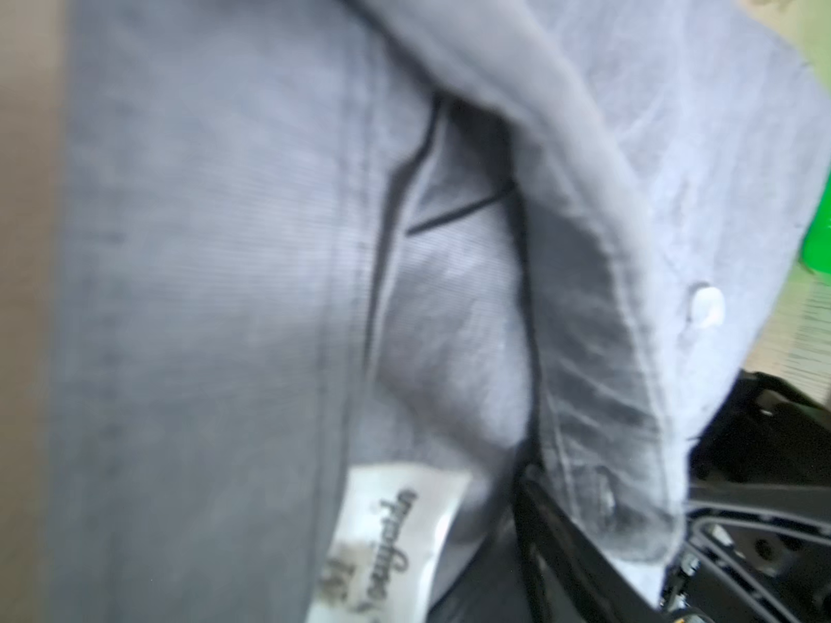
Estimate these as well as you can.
If the gripper was sweeping leftward in the camera view to line up with the white button near (707, 314) and stopped now, which describes its error, stopped short or overshot?
Options: stopped short | overshot
Answer:
overshot
If a wipe transition reveals the image starting from the left edge, is the gripper revealed after or before the white button near (707, 314)?
Options: after | before
Answer:
before
